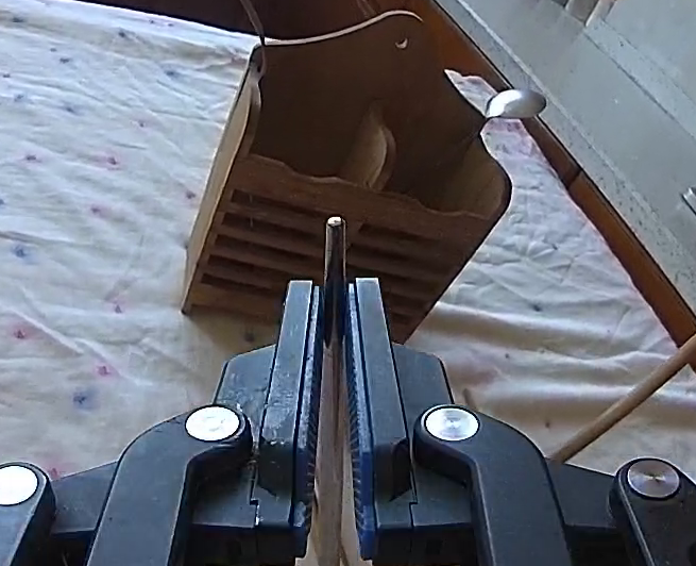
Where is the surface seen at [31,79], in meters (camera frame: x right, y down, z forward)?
(-0.243, -0.146, 0.442)

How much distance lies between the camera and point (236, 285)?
363 mm

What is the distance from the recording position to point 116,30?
524 millimetres

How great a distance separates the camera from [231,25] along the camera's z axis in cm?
140.3

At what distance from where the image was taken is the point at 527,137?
2.416 feet

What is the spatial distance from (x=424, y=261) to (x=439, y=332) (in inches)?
3.99

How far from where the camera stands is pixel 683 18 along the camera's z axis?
0.874 m

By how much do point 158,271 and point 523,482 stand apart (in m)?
0.341

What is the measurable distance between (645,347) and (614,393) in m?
0.087

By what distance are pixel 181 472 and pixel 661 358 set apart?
0.554 metres

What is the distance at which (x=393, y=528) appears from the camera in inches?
2.76

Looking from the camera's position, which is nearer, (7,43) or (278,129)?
(278,129)

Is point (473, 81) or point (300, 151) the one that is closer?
point (300, 151)

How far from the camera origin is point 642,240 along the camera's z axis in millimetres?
619

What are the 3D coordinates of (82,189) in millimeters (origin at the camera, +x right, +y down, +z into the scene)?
(-171, -55, 397)

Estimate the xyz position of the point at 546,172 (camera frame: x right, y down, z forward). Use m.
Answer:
(0.220, -0.115, 0.695)

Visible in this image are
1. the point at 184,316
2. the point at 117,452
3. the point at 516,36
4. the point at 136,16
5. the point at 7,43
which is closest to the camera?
the point at 117,452

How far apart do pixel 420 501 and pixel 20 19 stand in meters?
0.552

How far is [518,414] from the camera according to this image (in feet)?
1.399

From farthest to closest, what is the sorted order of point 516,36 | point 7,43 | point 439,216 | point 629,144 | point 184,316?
1. point 516,36
2. point 629,144
3. point 7,43
4. point 184,316
5. point 439,216

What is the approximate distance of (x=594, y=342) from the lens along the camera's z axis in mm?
512

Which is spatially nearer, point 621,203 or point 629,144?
point 621,203

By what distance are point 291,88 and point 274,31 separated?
3.841 ft
